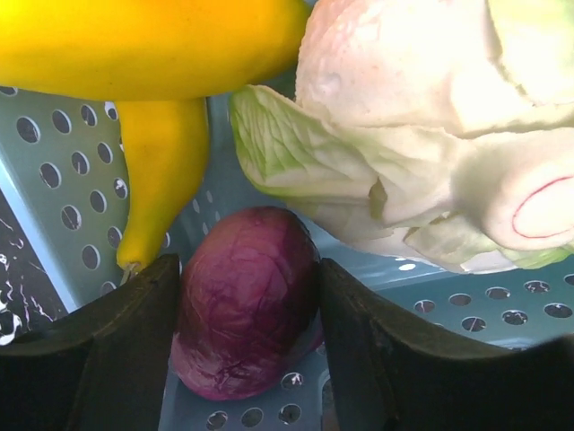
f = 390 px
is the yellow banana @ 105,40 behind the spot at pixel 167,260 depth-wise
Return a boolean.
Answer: False
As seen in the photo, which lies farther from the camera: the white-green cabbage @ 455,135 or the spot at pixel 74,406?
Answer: Checking the white-green cabbage @ 455,135 against the spot at pixel 74,406, the farther from the camera turns out to be the white-green cabbage @ 455,135.
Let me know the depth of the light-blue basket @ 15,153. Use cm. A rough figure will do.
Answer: The light-blue basket @ 15,153 is at a depth of 10 cm.
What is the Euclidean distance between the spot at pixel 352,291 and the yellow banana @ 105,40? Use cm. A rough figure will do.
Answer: The straight-line distance between the spot at pixel 352,291 and the yellow banana @ 105,40 is 9 cm.
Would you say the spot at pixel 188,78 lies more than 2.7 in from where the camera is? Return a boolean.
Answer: True
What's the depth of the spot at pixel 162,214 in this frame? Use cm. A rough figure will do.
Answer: The distance between the lens and the spot at pixel 162,214 is 14 cm.
